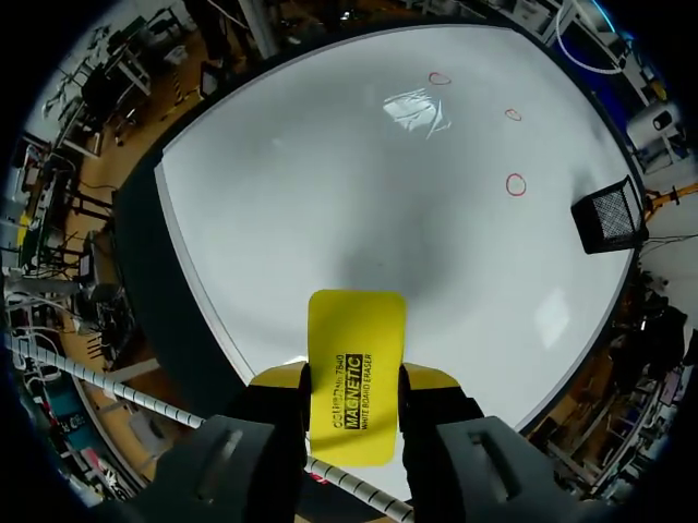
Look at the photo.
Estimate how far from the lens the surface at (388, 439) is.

9 centimetres

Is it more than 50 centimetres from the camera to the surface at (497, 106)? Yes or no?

no

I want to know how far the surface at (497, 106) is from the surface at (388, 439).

37 centimetres

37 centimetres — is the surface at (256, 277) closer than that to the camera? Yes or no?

yes

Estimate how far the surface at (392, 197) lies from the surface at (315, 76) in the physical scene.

20 centimetres

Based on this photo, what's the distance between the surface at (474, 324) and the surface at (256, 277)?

21 centimetres

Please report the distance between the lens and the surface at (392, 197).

20 centimetres

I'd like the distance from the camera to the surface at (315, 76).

21 centimetres

